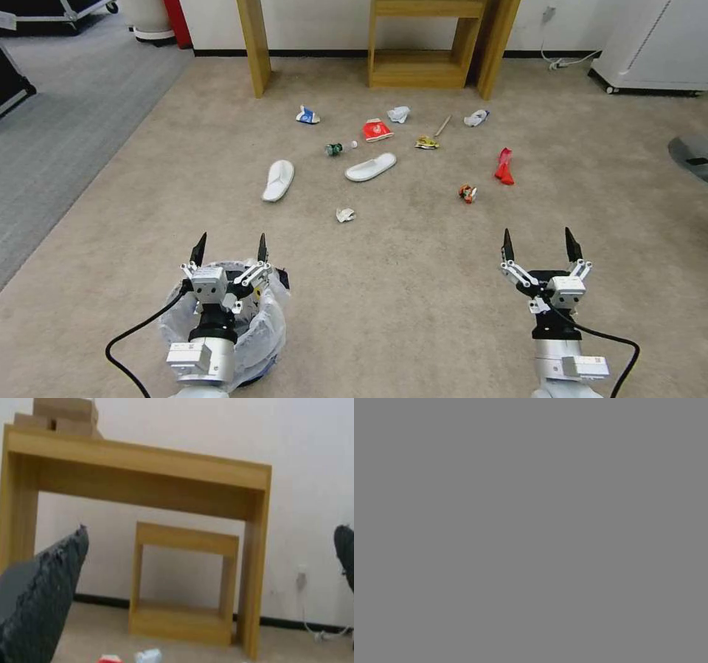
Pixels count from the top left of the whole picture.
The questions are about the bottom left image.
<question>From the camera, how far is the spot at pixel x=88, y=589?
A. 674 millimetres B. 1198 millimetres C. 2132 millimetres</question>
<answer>C. 2132 millimetres</answer>
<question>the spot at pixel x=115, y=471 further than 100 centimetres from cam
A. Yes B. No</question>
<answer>A. Yes</answer>
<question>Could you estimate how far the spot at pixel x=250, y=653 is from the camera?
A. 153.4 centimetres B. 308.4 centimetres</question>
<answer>A. 153.4 centimetres</answer>
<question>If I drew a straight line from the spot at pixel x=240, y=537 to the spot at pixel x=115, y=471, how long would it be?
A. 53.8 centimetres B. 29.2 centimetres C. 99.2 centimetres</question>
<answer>C. 99.2 centimetres</answer>
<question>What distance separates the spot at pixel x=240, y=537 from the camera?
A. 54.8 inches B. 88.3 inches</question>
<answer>B. 88.3 inches</answer>
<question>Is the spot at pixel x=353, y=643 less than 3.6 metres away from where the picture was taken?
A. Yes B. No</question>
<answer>A. Yes</answer>
